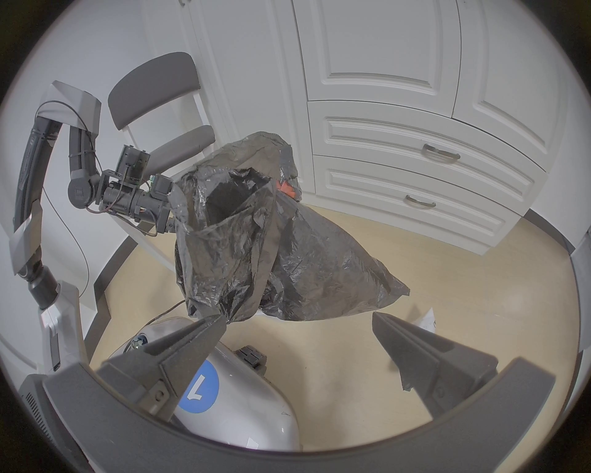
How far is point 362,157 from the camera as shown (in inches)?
17.77

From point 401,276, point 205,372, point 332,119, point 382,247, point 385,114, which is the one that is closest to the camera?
point 205,372

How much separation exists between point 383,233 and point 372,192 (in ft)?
0.58

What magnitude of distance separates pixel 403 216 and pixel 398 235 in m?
0.08

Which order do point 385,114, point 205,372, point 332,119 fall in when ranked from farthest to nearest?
point 332,119, point 385,114, point 205,372

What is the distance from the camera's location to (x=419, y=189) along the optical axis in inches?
16.75

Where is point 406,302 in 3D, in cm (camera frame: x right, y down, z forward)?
(35.4, 20.6, 42.3)

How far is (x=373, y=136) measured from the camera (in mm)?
383

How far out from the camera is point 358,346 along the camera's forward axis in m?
0.38

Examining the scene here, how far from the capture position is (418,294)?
1.402ft

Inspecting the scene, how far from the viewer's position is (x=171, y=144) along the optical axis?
0.39 m

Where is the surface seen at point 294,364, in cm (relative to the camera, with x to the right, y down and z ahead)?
(-0.1, 35.4, 37.2)

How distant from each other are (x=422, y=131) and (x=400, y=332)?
0.49m

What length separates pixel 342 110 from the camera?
0.37 meters

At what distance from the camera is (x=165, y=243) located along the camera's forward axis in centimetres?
75.6

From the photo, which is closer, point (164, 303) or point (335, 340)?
point (335, 340)

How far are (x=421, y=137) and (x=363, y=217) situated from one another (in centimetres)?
39.0

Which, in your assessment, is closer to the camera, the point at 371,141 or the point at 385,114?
the point at 385,114

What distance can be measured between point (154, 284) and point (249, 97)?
0.91 meters

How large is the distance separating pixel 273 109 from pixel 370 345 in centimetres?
79.6

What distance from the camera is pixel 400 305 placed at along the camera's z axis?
42.2cm

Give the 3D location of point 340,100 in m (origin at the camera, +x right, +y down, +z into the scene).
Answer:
(0.126, -0.380, 0.348)

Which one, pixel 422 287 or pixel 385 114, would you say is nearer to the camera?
pixel 385 114
